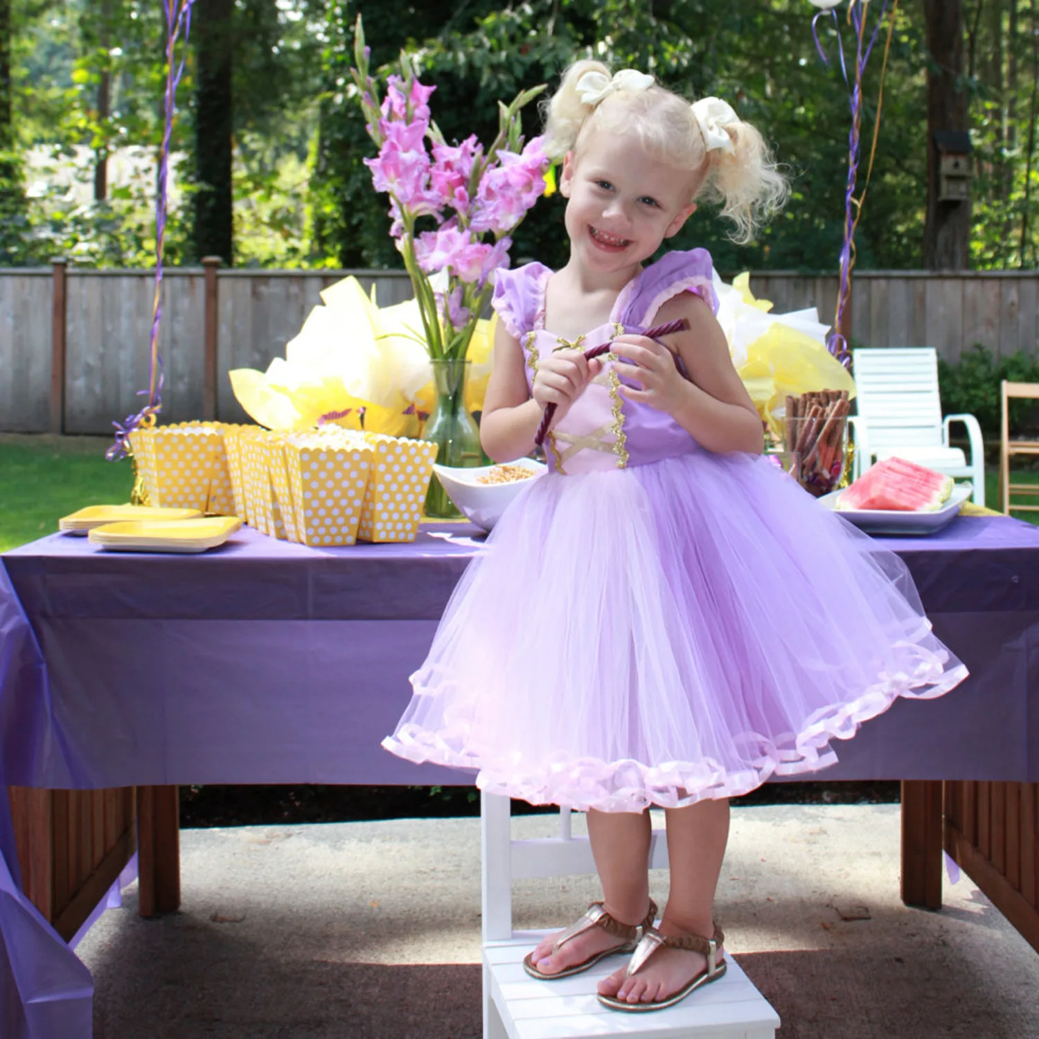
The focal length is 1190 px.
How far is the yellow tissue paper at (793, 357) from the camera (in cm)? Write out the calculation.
Endpoints: (714, 275), (855, 395)
Real size ≈ 34.7 cm
Size in the image = sqrt((855 - 714)^2 + (395 - 275)^2) = 185 px
Distance from the camera = focal length * real size / size in the image = 1190 * 34.7 / 185 = 223.2 cm
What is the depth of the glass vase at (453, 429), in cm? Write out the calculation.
Endpoints: (451, 359), (455, 518)
Real size ≈ 28.3 cm
Size in the image = sqrt((455 - 451)^2 + (518 - 359)^2) = 159 px
Distance from the camera = focal length * real size / size in the image = 1190 * 28.3 / 159 = 211.8 cm
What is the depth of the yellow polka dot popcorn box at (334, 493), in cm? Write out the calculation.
Endpoints: (334, 426), (334, 545)
Real size ≈ 17.8 cm
Size in the image = 545 - 426 = 119 px
Distance from the camera = focal length * real size / size in the image = 1190 * 17.8 / 119 = 178.0 cm
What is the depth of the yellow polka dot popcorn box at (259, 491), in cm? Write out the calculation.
Endpoints: (261, 431), (265, 534)
Real size ≈ 16.6 cm
Size in the image = sqrt((265 - 261)^2 + (534 - 431)^2) = 103 px
Distance from the camera = focal length * real size / size in the image = 1190 * 16.6 / 103 = 191.8 cm
